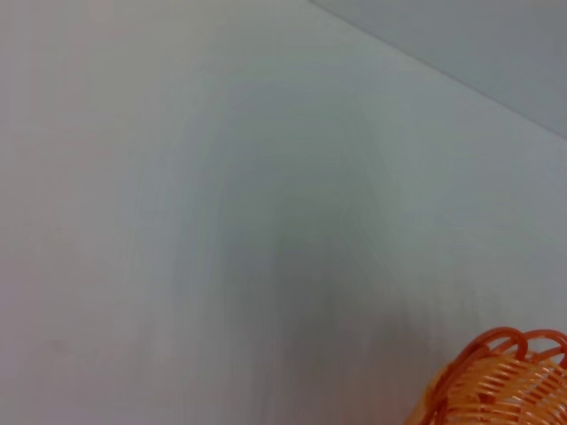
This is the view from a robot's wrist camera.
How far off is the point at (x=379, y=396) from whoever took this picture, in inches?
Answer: About 10.0 inches
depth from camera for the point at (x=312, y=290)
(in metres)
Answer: About 0.255 metres
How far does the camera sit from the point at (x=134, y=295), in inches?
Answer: About 8.0 inches
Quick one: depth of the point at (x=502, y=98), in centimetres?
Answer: About 42.5 centimetres
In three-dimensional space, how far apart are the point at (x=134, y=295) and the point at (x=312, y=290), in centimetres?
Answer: About 8.7 centimetres
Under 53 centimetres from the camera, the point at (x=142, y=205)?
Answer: Yes
